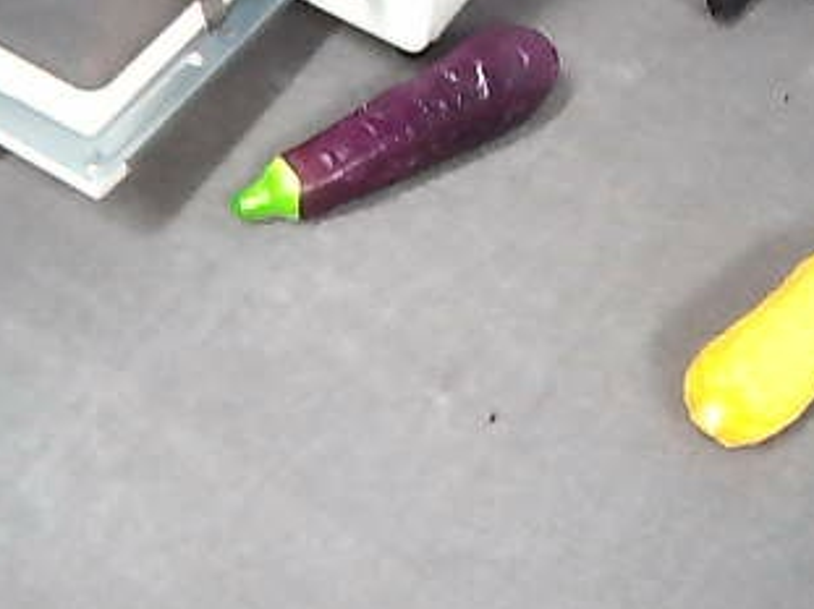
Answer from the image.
Operator: Stitching this image onto the right end of a panorama, would the yellow lemon-like fruit at pixel (x=752, y=382) sit nearer the stitch line than the far edge?
Robot: No
Operator: With x set to the eggplant at pixel (x=467, y=100)'s center column, would img[:, x:] contain the yellow lemon-like fruit at pixel (x=752, y=382)'s center?
Robot: Yes
